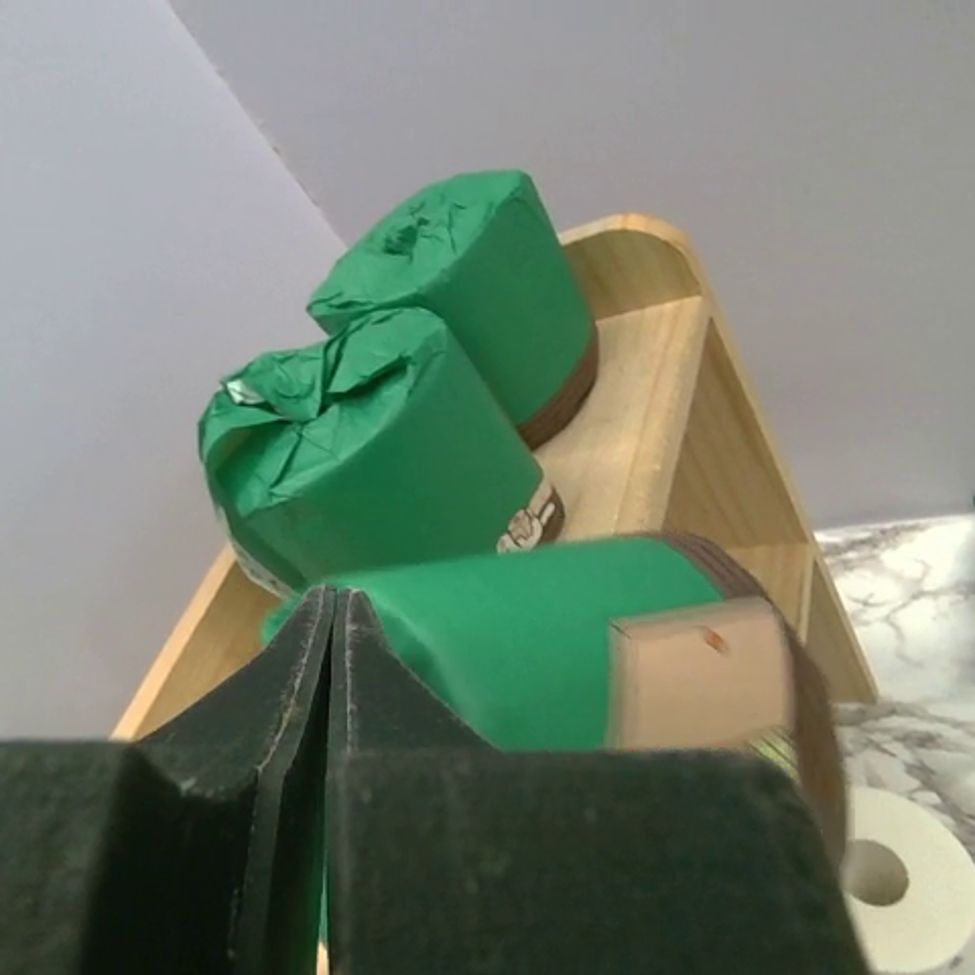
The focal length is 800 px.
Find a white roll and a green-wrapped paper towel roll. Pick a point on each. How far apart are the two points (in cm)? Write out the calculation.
White roll: pixel (917, 898), depth ≈ 45.2 cm
Green-wrapped paper towel roll: pixel (470, 252), depth ≈ 34.6 cm
Gap in the image plane ≈ 43.2 cm
Depth gap = 45.2 - 34.6 = 10.6 cm
Straight-line distance = √(gap in the image plane² + depth gap²) = √(43.2² + 10.6²) = 44.5 cm
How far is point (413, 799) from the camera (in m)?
0.032
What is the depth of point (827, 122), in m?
0.515
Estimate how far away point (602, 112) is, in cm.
55.8
